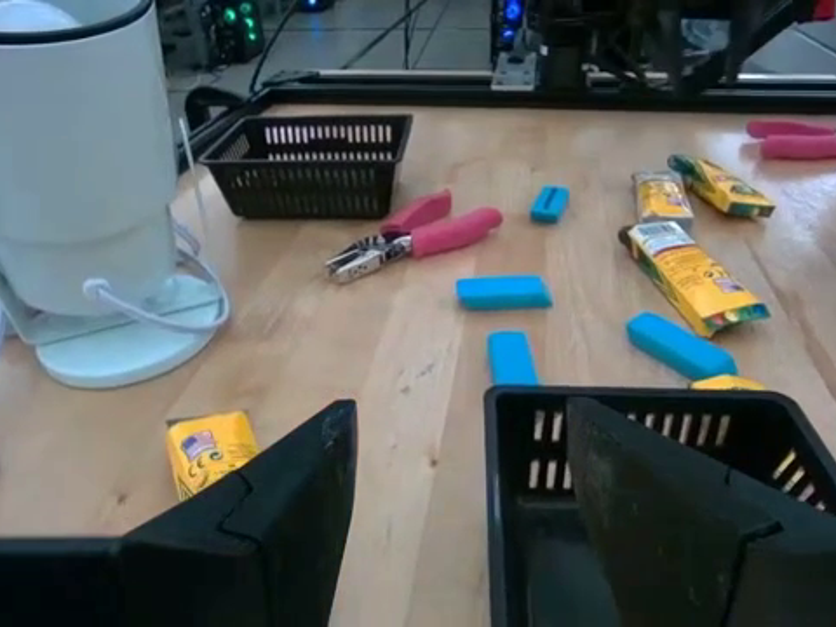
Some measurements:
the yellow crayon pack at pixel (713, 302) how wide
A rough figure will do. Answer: around 0.04 metres
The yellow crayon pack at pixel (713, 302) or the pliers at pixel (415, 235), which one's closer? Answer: the yellow crayon pack
